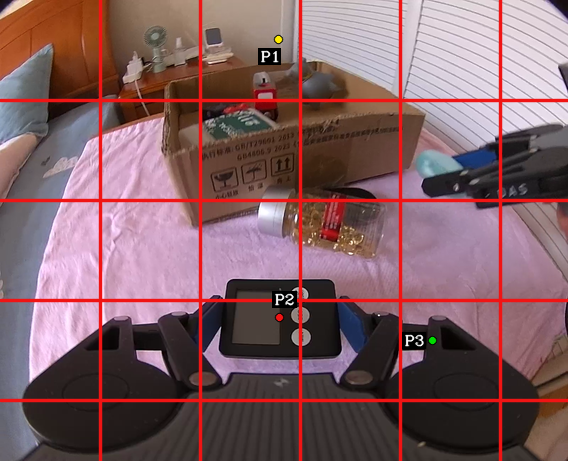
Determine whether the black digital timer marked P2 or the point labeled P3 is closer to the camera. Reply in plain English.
It's the point labeled P3.
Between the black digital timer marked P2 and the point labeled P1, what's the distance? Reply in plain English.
roughly 136.2 cm
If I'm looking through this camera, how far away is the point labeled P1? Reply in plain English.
It's 103.3 cm away.
